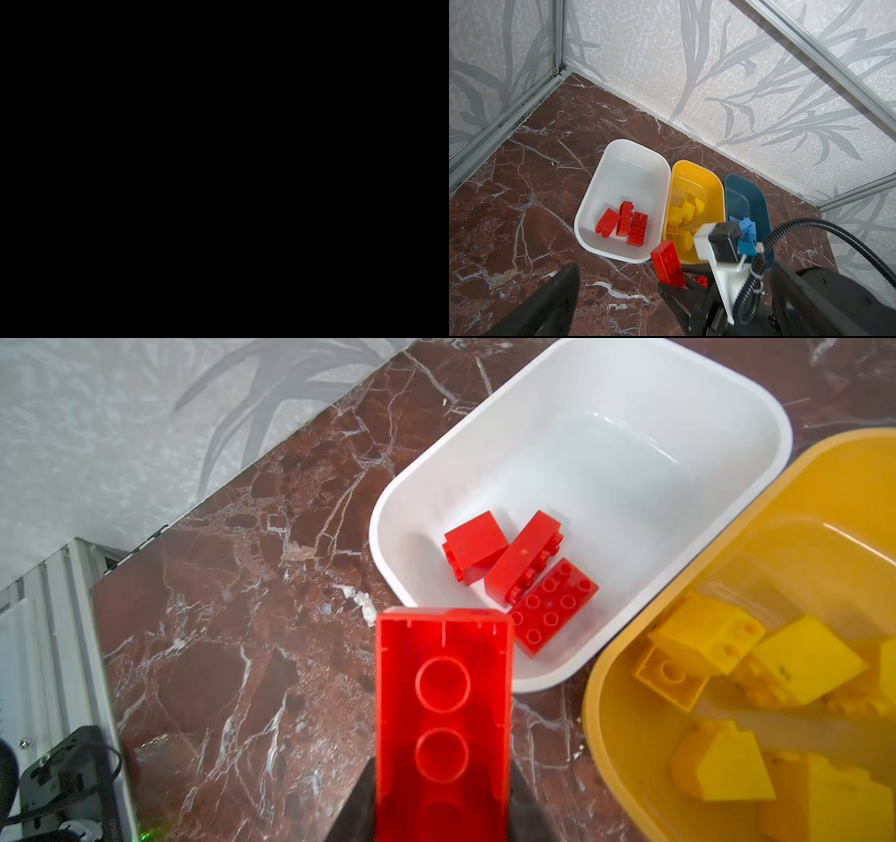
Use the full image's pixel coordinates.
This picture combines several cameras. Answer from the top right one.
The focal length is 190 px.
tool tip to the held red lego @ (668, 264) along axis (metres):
0.119
